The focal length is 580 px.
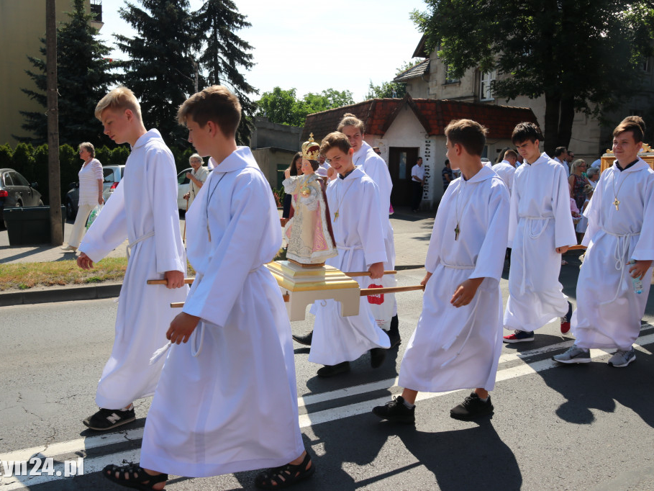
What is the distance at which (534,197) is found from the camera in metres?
6.20

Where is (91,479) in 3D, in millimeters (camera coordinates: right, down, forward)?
(-1305, 1294, 3163)

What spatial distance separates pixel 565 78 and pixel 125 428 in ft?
64.0

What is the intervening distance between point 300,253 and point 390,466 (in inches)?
56.3

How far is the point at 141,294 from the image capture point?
371cm

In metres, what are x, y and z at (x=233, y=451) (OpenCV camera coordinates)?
(-0.46, 1.01, 2.83)

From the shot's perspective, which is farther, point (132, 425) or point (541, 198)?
point (541, 198)

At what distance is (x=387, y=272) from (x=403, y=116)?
17823 mm

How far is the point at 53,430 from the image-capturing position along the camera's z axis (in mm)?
3750

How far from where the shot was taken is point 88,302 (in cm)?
762

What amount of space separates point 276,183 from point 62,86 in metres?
13.7

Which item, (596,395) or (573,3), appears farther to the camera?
(573,3)

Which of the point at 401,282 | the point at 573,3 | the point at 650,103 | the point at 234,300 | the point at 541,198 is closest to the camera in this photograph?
the point at 234,300

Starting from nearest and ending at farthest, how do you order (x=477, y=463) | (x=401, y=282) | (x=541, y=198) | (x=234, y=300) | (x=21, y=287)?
(x=234, y=300) → (x=477, y=463) → (x=541, y=198) → (x=21, y=287) → (x=401, y=282)

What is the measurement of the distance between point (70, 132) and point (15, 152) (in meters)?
9.11

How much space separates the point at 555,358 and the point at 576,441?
1.59 m

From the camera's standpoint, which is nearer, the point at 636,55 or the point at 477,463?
the point at 477,463

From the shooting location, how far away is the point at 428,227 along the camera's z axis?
16.9 metres

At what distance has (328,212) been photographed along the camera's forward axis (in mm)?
4138

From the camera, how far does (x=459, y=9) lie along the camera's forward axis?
20.7 meters

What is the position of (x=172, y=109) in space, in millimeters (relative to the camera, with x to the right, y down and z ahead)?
(-9315, -8164, 34439)

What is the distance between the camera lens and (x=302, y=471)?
10.3 ft

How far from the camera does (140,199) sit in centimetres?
375
